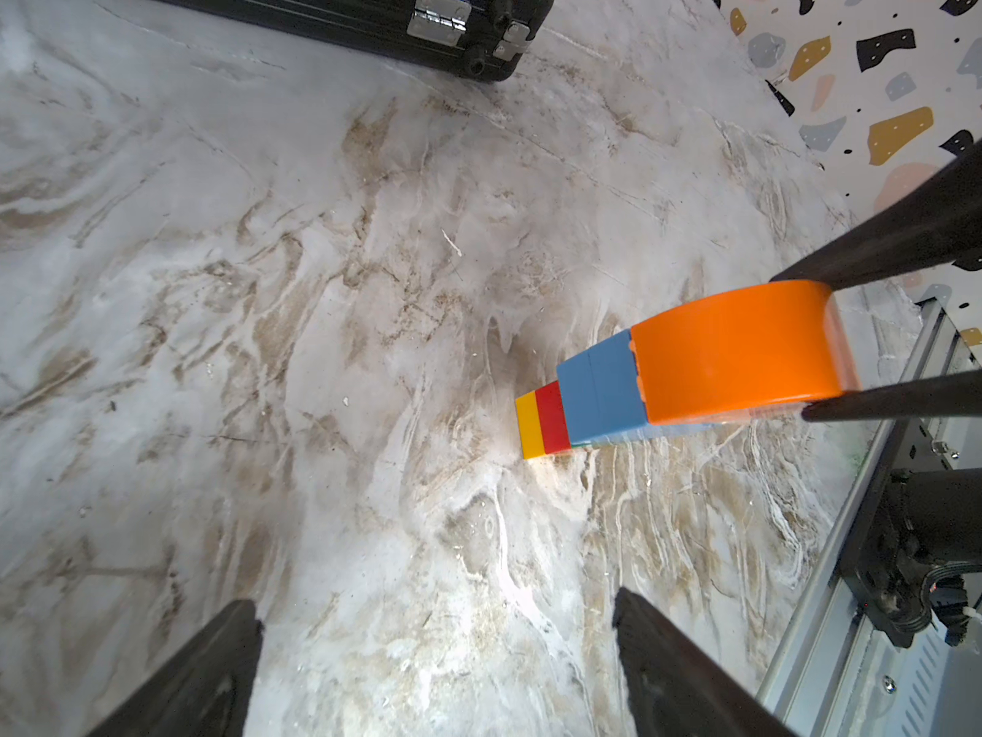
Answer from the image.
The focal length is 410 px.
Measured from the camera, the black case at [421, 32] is 24.1 cm away.
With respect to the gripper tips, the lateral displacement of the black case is 0.9 cm left.
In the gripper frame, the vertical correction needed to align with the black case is 15.0 cm up.
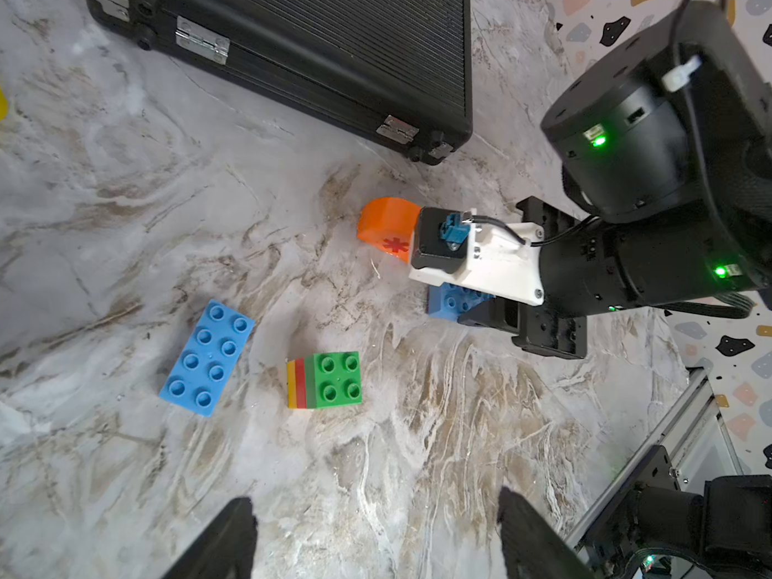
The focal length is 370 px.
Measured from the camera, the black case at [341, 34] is 28.6 cm away.
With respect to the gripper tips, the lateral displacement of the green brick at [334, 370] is 2.7 cm left.
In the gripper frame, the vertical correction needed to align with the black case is 13.0 cm up.
